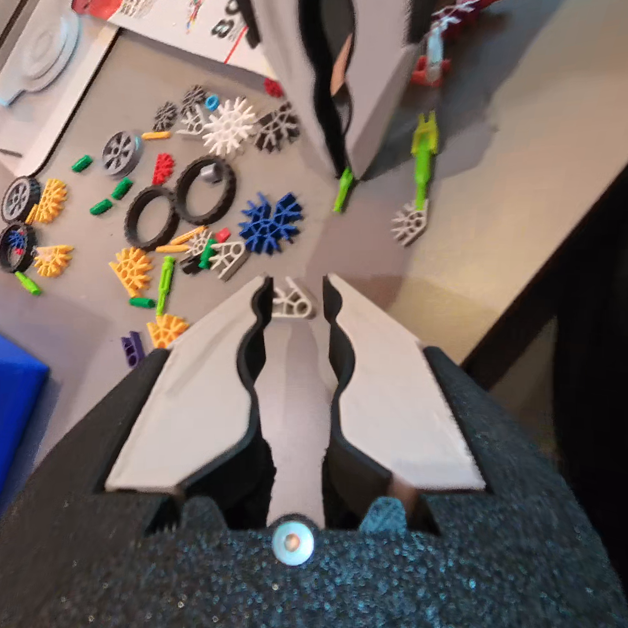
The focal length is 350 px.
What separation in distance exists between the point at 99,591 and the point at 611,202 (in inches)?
7.60

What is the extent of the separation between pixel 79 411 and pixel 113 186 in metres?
0.163

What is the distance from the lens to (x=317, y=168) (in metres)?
0.192

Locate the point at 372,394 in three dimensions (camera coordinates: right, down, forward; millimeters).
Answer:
(13, 18, 81)

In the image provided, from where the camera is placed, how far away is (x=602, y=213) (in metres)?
0.146

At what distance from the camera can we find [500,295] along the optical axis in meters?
0.146

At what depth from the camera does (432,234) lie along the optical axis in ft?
0.530

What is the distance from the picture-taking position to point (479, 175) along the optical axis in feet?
0.521

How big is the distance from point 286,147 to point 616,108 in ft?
0.481

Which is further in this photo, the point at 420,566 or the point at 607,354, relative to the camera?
the point at 607,354

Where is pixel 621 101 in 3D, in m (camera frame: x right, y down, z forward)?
(0.119, -0.083, 0.143)

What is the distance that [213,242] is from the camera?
0.672 ft

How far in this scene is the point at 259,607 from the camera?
45 millimetres

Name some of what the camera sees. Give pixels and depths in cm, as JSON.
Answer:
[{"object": "grey table", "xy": [335, 241], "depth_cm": 17.9}]

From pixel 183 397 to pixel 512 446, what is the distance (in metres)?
0.069

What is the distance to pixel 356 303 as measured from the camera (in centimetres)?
11.4

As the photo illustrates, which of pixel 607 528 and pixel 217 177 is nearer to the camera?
pixel 607 528

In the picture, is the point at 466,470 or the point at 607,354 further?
the point at 607,354
